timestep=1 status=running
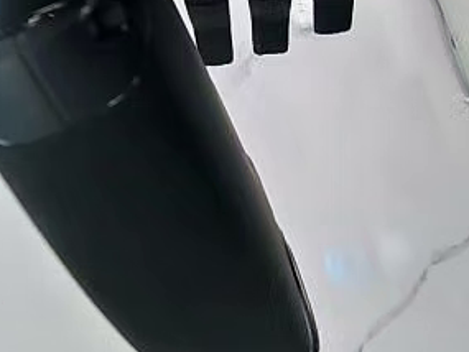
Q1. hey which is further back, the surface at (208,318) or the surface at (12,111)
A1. The surface at (208,318).

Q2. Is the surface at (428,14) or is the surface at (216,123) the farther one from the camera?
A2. The surface at (428,14).

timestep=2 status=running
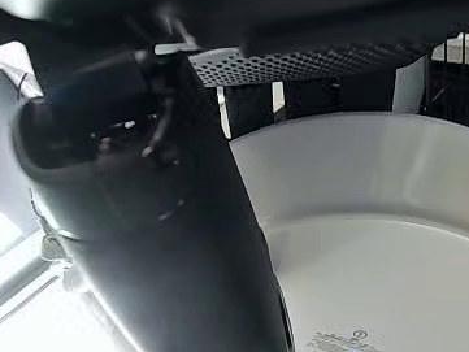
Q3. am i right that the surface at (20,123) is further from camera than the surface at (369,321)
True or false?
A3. False.

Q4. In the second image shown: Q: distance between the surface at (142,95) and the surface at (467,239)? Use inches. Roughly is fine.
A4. 5in.

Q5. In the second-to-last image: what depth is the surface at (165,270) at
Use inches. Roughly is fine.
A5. 3in.

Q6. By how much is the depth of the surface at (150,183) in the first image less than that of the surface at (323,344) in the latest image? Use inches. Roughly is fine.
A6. 5in.

